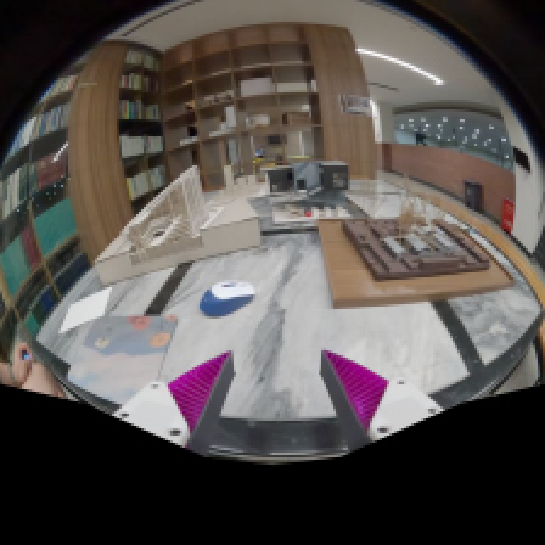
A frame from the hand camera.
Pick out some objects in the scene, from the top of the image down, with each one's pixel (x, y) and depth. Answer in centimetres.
- white architectural model: [176, 215]; 60.0 cm
- brown architectural model: [390, 249]; 44.0 cm
- wooden board: [351, 283]; 40.4 cm
- blue and white computer mouse: [225, 298]; 38.0 cm
- gray floral mouse pad: [118, 356]; 29.2 cm

